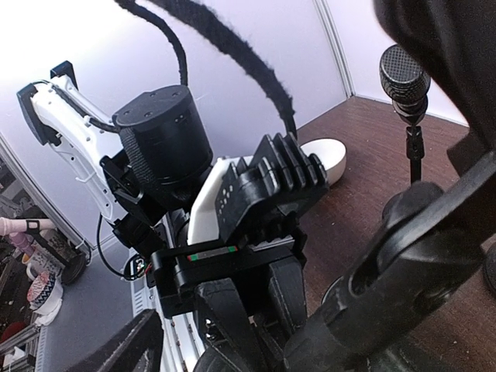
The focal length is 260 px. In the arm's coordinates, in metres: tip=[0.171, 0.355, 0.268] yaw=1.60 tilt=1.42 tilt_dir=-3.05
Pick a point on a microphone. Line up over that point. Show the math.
Microphone: at (405, 81)
Going straight down, the gripper lands: below the image
Offset right in the image ≈ 0.130 m
Offset up in the image ≈ 0.126 m
Image right, in the arm's axes = (cos(yaw), sin(yaw)) = (cos(1.60), sin(1.60)) = (-0.029, 1.000)
Image up, in the arm's axes = (-sin(yaw), cos(yaw)) = (-1.000, -0.029)
Move = offset right · image right + offset up · image up = 0.130 · (-0.029, 1.000) + 0.126 · (-1.000, -0.029) = (-0.130, 0.126) m
New position = tip + move = (0.171, 0.355) + (-0.130, 0.126) = (0.041, 0.481) m
Length of the move = √((-0.130)² + 0.126²) = 0.181 m
Already lined up (within 0.02 m)? 0.181 ≥ 0.02, so no
